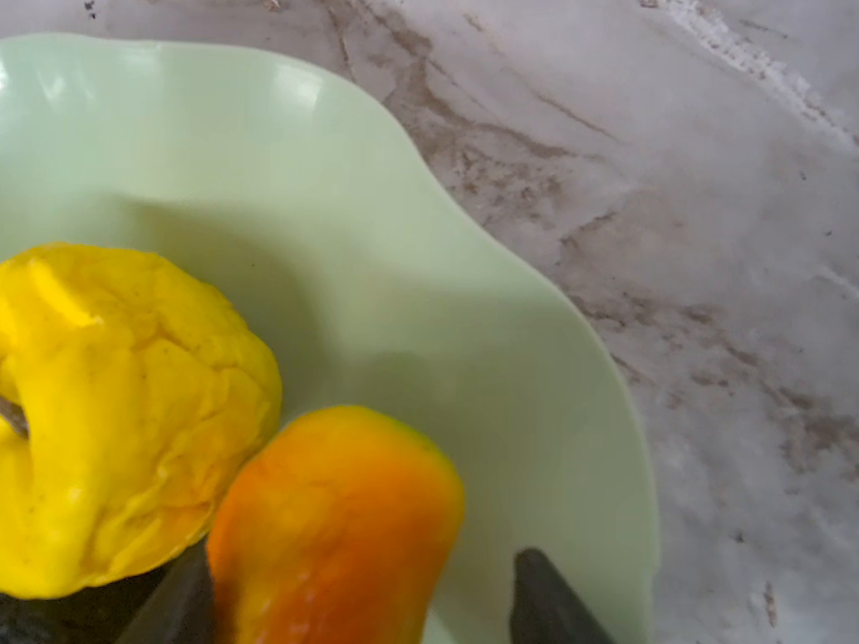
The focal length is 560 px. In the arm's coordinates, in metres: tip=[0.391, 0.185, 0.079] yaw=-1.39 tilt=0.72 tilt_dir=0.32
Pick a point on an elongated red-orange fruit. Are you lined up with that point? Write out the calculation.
Elongated red-orange fruit: pixel (320, 581)
Going straight down, the gripper lands at: (359, 580)
Offset right in the image ≈ -0.005 m
Offset up in the image ≈ 0.002 m
Image right, in the arm's axes = (cos(yaw), sin(yaw)) = (cos(-1.39), sin(-1.39)) = (0.180, -0.984)
Image up, in the arm's axes = (-sin(yaw), cos(yaw)) = (0.984, 0.180)
Move = offset right * image right + offset up * image up = -0.005 * (0.180, -0.984) + 0.002 * (0.984, 0.180) = (0.001, 0.005) m
Goal = tip + move = (0.391, 0.185) + (0.001, 0.005) = (0.392, 0.190) m
Distance to move = sqrt(0.001^2 + 0.005^2) = 0.005 m
Lined up (within 0.02 m)? 0.005 < 0.02, so yes
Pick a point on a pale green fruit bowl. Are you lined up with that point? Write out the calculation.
Pale green fruit bowl: pixel (141, 140)
Going straight down, the gripper lands at: (359, 580)
Offset right in the image ≈ -0.049 m
Offset up in the image ≈ 0.079 m
Image right, in the arm's axes = (cos(yaw), sin(yaw)) = (cos(-1.39), sin(-1.39)) = (0.180, -0.984)
Image up, in the arm's axes = (-sin(yaw), cos(yaw)) = (0.984, 0.180)
Move = offset right * image right + offset up * image up = -0.049 * (0.180, -0.984) + 0.079 * (0.984, 0.180) = (0.069, 0.062) m
Goal = tip + move = (0.391, 0.185) + (0.069, 0.062) = (0.460, 0.247) m
Distance to move = sqrt(0.069^2 + 0.062^2) = 0.093 m
Lined up (within 0.02 m)? 0.093 >= 0.02, so no
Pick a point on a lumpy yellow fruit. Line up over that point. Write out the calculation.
Lumpy yellow fruit: pixel (95, 427)
Going straight down, the gripper lands at: (359, 580)
Offset right in the image ≈ -0.046 m
Offset up in the image ≈ 0.023 m
Image right, in the arm's axes = (cos(yaw), sin(yaw)) = (cos(-1.39), sin(-1.39)) = (0.180, -0.984)
Image up, in the arm's axes = (-sin(yaw), cos(yaw)) = (0.984, 0.180)
Move = offset right * image right + offset up * image up = -0.046 * (0.180, -0.984) + 0.023 * (0.984, 0.180) = (0.014, 0.049) m
Goal = tip + move = (0.391, 0.185) + (0.014, 0.049) = (0.405, 0.234) m
Distance to move = sqrt(0.014^2 + 0.049^2) = 0.051 m
Lined up to begin with (within 0.02 m)? 0.051 >= 0.02, so no
